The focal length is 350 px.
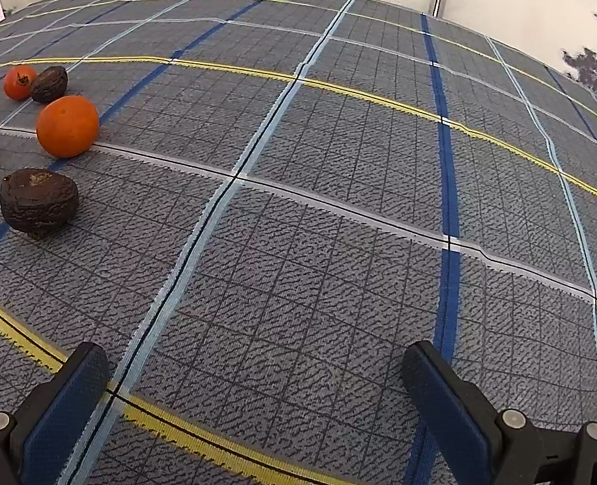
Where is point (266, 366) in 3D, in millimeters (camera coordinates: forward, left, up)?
(111, 10, -41)

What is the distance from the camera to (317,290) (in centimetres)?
13.1

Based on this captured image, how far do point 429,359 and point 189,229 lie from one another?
4.17 inches

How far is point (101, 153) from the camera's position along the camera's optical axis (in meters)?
0.168

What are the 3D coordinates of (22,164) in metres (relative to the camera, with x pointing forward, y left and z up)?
(0.160, 0.165, 0.049)

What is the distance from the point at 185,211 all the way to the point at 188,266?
0.029 meters

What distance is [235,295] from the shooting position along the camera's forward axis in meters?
0.126

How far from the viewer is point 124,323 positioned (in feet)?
0.375

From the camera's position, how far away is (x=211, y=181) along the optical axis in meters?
0.159

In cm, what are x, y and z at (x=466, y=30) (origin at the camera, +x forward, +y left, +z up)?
(40.1, -25.7, 30.7)

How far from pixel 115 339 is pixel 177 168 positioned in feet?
0.298

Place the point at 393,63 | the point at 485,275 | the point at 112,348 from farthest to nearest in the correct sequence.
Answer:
the point at 393,63 > the point at 485,275 > the point at 112,348

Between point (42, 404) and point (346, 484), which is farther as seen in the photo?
point (346, 484)

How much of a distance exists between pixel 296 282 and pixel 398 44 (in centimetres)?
29.2

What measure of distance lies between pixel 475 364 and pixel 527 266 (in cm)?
6.6

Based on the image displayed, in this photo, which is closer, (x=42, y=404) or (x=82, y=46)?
(x=42, y=404)

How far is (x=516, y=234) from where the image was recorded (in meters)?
0.160

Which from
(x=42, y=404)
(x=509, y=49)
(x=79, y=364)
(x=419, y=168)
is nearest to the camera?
(x=42, y=404)

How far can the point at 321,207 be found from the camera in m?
0.156

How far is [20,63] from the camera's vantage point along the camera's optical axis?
0.257 meters

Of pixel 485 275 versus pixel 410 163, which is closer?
pixel 485 275

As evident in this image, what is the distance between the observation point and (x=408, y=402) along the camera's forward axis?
0.107 m

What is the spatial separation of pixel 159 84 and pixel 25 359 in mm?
198
